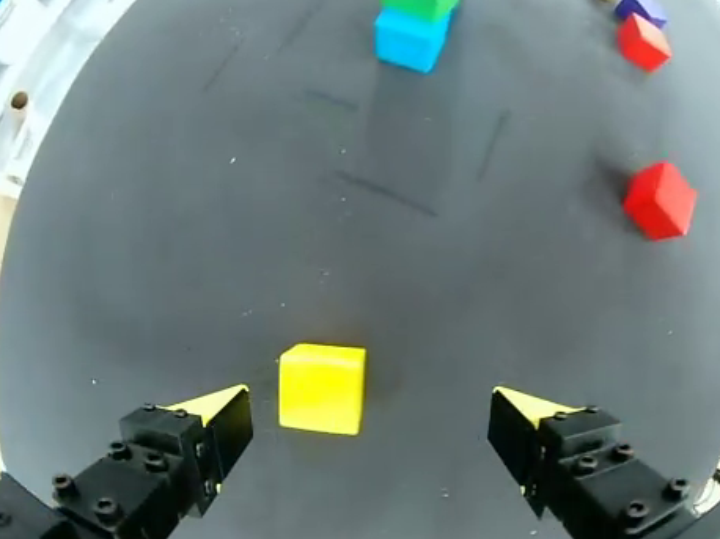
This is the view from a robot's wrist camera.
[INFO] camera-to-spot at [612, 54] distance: 5.7 inches
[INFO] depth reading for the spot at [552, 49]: 5.8 inches
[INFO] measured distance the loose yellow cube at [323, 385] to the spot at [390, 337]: 1.7 inches
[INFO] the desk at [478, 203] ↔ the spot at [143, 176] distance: 7.3 inches
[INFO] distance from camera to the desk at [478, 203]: 5.7 inches
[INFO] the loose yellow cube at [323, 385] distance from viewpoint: 4.5 inches
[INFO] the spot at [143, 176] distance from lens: 6.3 inches
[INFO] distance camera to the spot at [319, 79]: 6.2 inches
